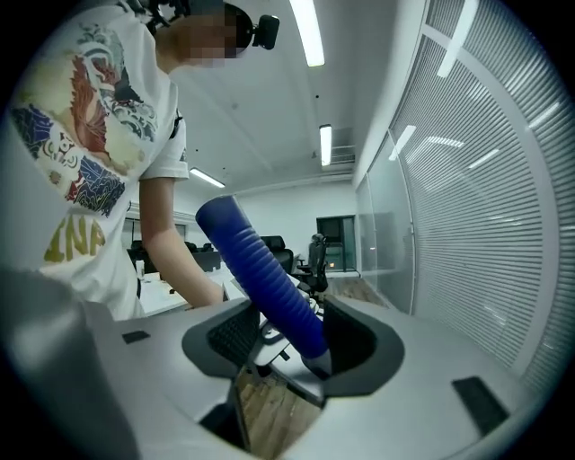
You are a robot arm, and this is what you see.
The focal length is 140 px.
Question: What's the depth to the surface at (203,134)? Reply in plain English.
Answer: 8.6 feet from the camera.

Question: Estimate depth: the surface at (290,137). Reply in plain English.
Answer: The surface at (290,137) sits about 10.6 feet away.

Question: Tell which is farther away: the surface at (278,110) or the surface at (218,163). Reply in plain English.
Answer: The more distant is the surface at (218,163).

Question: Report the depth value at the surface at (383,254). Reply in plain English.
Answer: It's roughly 7.3 feet from the lens.

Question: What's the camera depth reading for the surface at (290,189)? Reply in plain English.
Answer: The surface at (290,189) sits about 15.7 feet away.

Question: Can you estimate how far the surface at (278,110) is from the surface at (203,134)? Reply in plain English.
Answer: 6.3 feet

